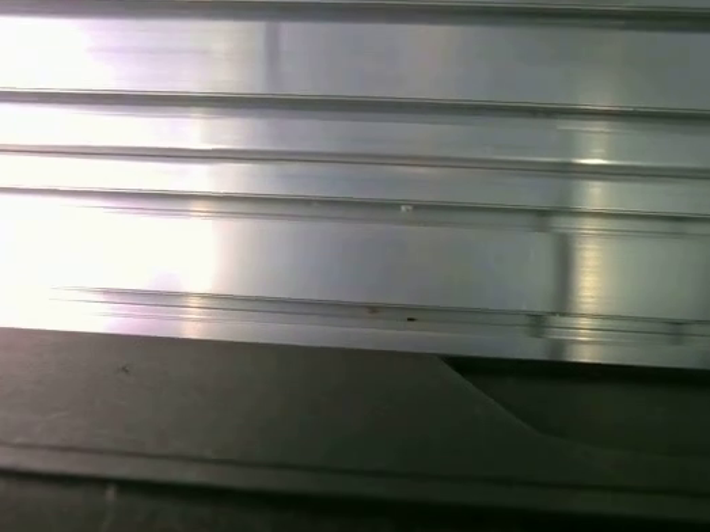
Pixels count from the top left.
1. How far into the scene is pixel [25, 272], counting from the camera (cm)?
The camera is 23.5 cm from pixel [25, 272].
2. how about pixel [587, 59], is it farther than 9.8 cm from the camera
Yes
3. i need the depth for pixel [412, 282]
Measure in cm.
Depth: 22.6 cm.
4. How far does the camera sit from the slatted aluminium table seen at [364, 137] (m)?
Roughly 0.222 m from the viewpoint.
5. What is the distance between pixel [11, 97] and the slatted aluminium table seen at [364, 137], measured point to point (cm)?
Looks like 14.9 cm.
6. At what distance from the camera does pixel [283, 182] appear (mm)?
226 mm.
